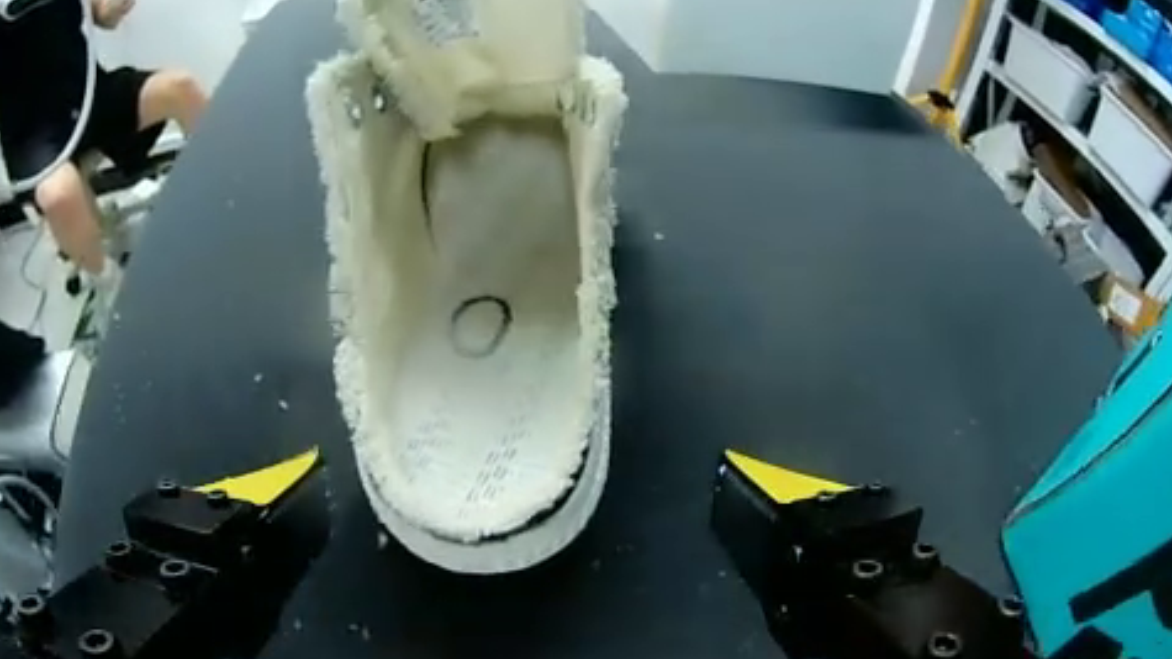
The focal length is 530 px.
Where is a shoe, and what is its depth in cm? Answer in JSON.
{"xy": [467, 119], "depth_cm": 21.4}
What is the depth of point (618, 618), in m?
0.131
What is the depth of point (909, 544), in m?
0.061
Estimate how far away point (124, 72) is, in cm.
88.5
